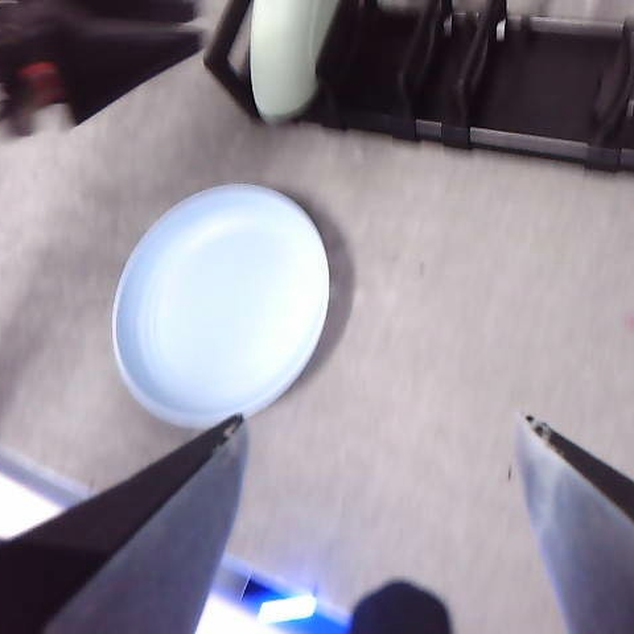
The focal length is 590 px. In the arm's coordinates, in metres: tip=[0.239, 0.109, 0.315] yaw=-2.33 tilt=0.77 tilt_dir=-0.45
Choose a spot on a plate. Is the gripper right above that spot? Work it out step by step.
Plate: pixel (221, 300)
Going straight down, the gripper lands at: (509, 501)
Error right in the picture ≈ -0.235 m
Error up in the picture ≈ 0.167 m
Picture right, in the arm's axes = (cos(yaw), sin(yaw)) = (cos(-2.33), sin(-2.33)) = (-0.688, -0.725)
Picture up, in the arm's axes = (-sin(yaw), cos(yaw)) = (0.725, -0.688)
Move = error right × picture right + error up × picture up = -0.235 × (-0.688, -0.725) + 0.167 × (0.725, -0.688) = (0.283, 0.055) m
Target = tip + move = (0.239, 0.109) + (0.283, 0.055) = (0.522, 0.164) m
Distance to move = √(0.283² + 0.055²) = 0.288 m
Lined up (within 0.02 m)? 0.288 ≥ 0.02, so no
